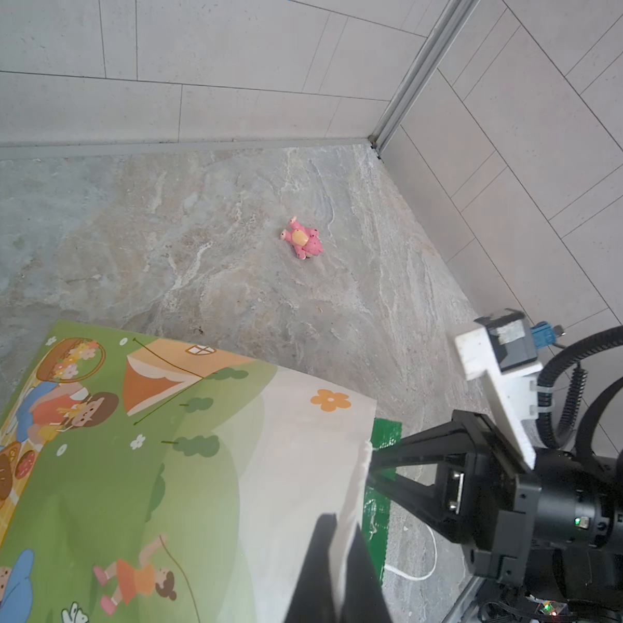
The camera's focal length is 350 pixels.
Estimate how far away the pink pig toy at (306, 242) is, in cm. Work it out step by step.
True size ≈ 6.6 cm
Opposite edges: (289, 224), (318, 255)
Size in pixels = √((318 − 289)² + (255 − 224)²) = 42 px
Distance from the camera = focal length × true size / size in pixels = 350 × 6.6 / 42 = 55.0 cm
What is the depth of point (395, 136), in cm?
79.2
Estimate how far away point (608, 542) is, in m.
0.213
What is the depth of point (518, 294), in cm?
69.8
